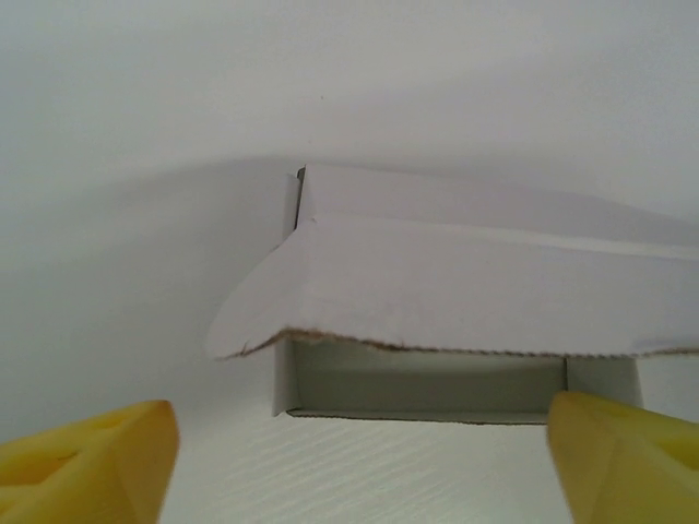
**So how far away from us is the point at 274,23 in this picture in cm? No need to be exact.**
26 centimetres

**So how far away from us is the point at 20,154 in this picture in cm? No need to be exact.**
20 centimetres

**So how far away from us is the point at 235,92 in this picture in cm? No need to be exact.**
24 centimetres

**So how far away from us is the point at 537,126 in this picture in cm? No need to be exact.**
27 centimetres

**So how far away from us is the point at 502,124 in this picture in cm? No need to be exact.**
27 centimetres

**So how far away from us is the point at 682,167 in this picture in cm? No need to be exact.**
28 centimetres

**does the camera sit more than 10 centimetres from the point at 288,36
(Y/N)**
Y

